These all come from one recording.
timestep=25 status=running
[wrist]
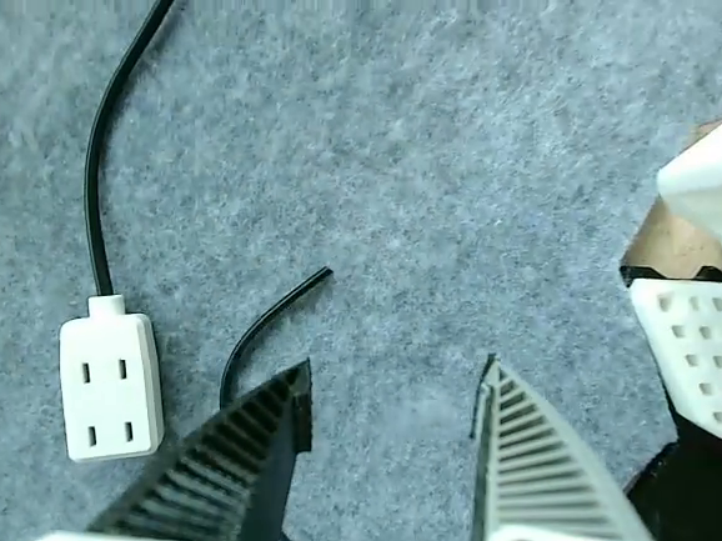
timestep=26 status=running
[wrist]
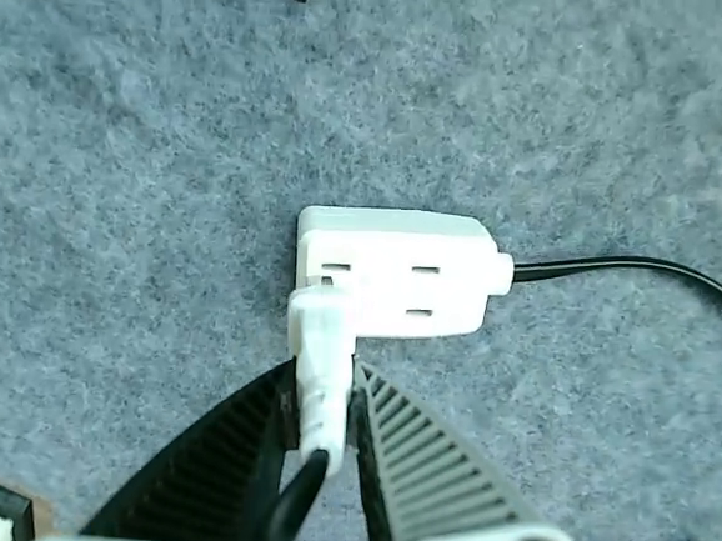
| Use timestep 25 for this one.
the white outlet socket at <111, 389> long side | 0.056 meters |
